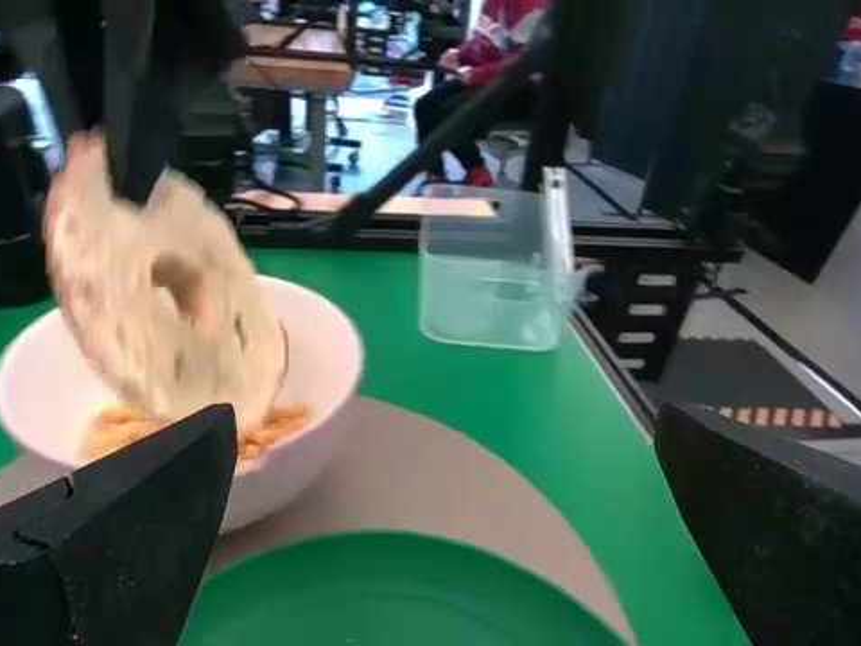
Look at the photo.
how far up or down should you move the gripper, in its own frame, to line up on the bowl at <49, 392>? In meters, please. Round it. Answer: 0.08 down
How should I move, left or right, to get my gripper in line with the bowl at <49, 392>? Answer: left
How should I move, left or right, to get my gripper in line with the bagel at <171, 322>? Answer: left
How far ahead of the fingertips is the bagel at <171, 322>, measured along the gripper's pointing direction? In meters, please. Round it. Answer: 0.07
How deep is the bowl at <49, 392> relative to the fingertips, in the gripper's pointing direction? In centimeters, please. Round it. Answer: 18
